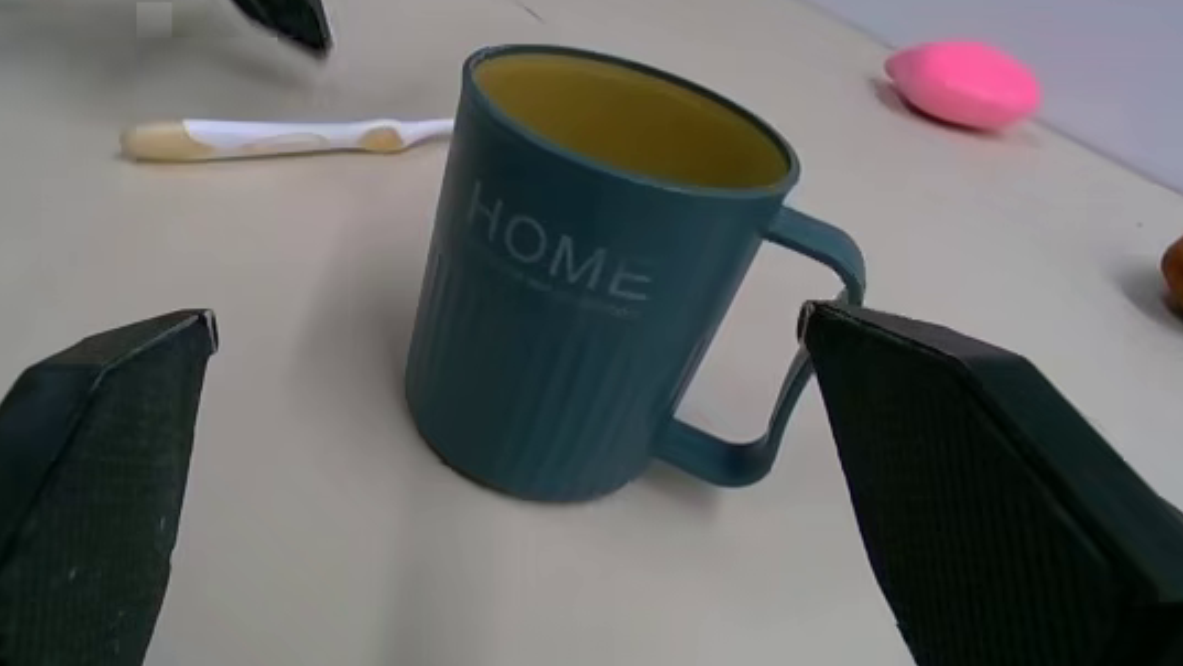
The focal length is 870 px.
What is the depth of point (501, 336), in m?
0.185
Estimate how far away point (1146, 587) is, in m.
0.055
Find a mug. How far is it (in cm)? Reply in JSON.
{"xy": [613, 195], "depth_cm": 16.0}
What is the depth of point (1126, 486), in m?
0.062
